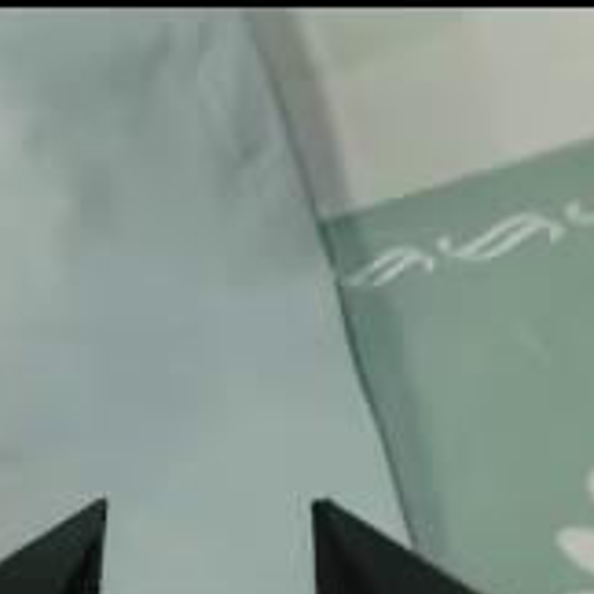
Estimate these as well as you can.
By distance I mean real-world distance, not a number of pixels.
**Question:** What's the distance between the spot at (375,100) and the spot at (375,133)? Reply in plain English.
**Answer:** 0.9 cm

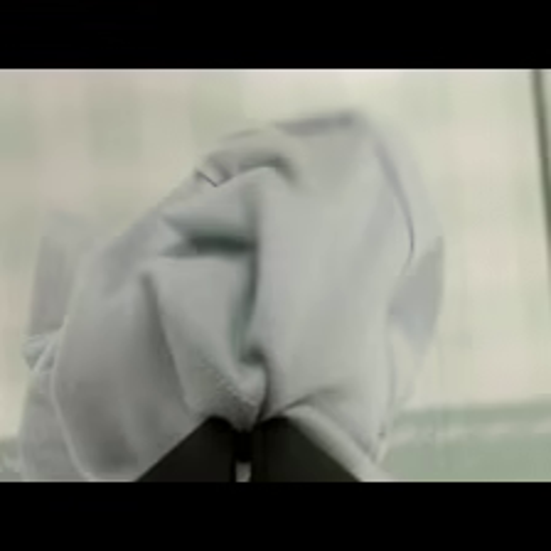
**Question:** What's the distance between the spot at (131,143) and the spot at (23,311)? Reply in plain English.
**Answer:** 15.4 cm

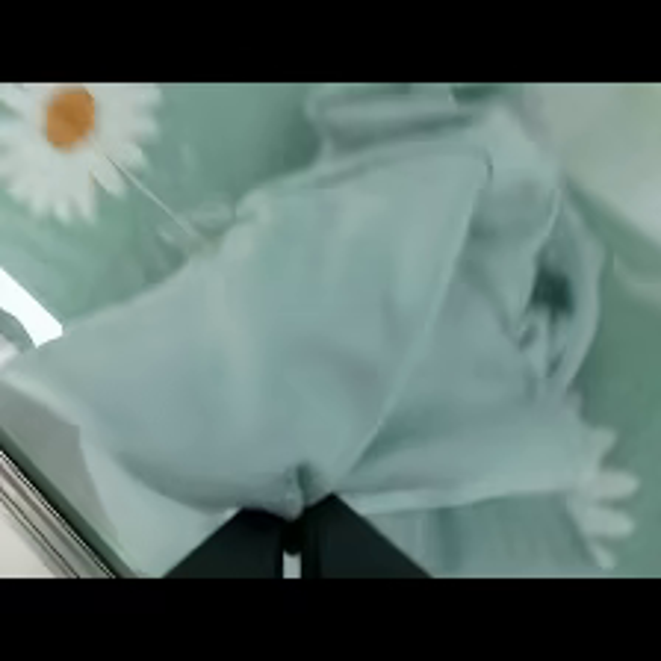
**Question:** What's the distance between the spot at (151,246) and the spot at (60,178)? Reply in plain English.
**Answer:** 7.8 cm

